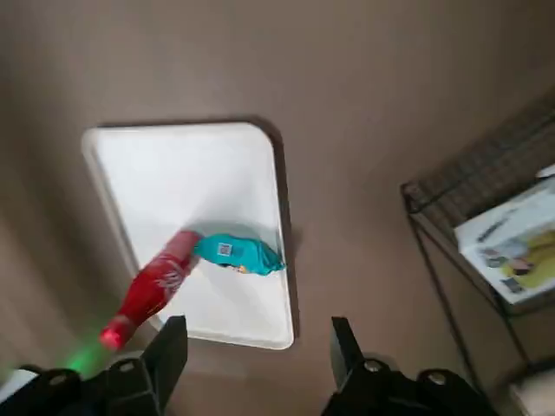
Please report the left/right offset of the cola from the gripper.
Left: 14.2 cm.
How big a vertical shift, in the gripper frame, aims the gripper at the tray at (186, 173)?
Up: 6.8 cm.
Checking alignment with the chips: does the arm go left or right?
Left.
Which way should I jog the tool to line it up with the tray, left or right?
Left.
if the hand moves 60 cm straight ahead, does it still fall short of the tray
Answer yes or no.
No.
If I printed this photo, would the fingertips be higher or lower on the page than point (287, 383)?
Higher.
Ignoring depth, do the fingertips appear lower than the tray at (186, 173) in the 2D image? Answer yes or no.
Yes.
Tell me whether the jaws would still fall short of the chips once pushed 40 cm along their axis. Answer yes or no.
No.
